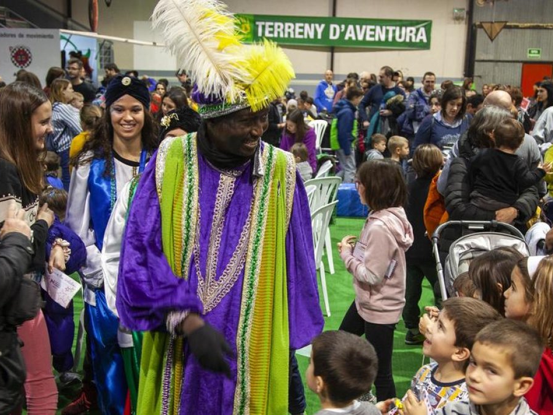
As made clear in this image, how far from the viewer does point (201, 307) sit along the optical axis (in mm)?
2230

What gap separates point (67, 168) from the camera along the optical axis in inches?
249

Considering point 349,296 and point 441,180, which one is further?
point 349,296

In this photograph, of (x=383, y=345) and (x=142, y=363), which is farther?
(x=383, y=345)

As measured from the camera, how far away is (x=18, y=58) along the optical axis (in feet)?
36.6

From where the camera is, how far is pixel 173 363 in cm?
237

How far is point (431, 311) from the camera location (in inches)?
115

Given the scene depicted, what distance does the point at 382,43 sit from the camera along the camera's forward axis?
20.5 m

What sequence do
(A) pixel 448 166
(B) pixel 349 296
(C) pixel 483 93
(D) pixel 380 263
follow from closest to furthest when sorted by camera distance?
(D) pixel 380 263 < (A) pixel 448 166 < (B) pixel 349 296 < (C) pixel 483 93

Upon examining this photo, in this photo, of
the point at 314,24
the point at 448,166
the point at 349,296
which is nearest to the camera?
the point at 448,166

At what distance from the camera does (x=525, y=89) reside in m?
20.8

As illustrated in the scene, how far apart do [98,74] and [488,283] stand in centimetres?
1883

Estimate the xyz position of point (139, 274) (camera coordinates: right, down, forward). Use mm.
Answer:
(-436, 213, 2222)

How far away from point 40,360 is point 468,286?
73.5 inches

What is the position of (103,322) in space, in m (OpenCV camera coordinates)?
(-0.80, 0.53, 3.22)

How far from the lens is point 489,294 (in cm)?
295

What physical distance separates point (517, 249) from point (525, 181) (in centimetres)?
65

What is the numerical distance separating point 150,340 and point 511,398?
3.92ft

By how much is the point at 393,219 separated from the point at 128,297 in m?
1.83

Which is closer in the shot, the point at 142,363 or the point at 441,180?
the point at 142,363

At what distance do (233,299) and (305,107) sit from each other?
10850mm

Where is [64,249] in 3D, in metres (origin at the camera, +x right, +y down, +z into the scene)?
(-0.93, 0.18, 3.05)

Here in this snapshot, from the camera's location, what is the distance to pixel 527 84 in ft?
68.2
